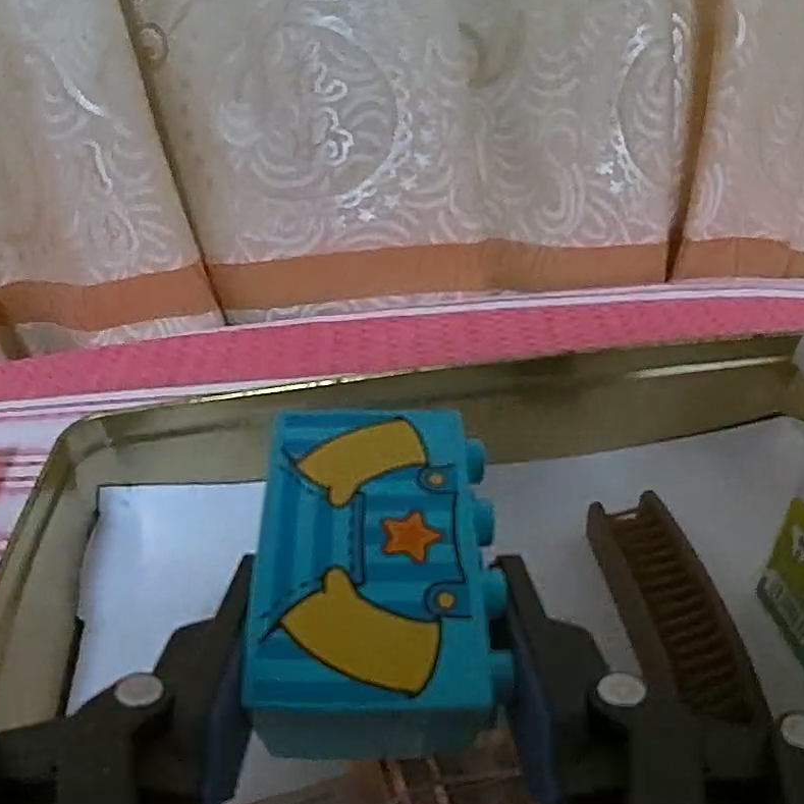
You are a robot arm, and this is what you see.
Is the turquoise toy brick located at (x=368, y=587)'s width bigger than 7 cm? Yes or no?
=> No
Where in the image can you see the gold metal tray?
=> (x=498, y=380)
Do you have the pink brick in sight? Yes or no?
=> No
